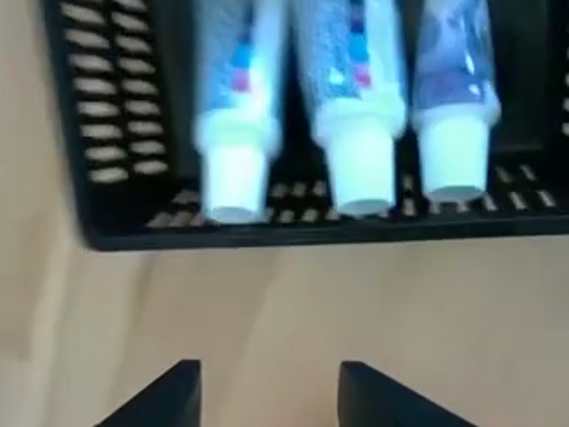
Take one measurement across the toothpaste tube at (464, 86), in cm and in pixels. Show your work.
Actual size ≈ 1.9 cm
Edge pixels: (414, 86), (493, 86)
Size in pixels = 493 − 414 = 79 px
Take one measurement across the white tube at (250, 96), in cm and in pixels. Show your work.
Actual size ≈ 2.3 cm
Edge pixels: (198, 96), (281, 96)
Size in pixels = 281 − 198 = 83 px
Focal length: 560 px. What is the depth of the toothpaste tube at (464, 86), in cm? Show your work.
Depth = focal length × actual size / size in pixels = 560 × 1.9 / 79 = 13.5 cm
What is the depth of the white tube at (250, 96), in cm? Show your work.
Depth = focal length × actual size / size in pixels = 560 × 2.3 / 83 = 15.5 cm
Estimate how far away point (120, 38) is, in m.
0.181
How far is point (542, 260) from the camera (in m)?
0.186
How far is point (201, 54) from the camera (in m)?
0.165
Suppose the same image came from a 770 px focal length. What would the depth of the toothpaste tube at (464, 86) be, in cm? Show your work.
Depth = focal length × actual size / size in pixels = 770 × 1.9 / 79 = 18.5 cm
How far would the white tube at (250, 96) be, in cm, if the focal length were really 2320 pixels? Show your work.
Depth = focal length × actual size / size in pixels = 2320 × 2.3 / 83 = 64.3 cm
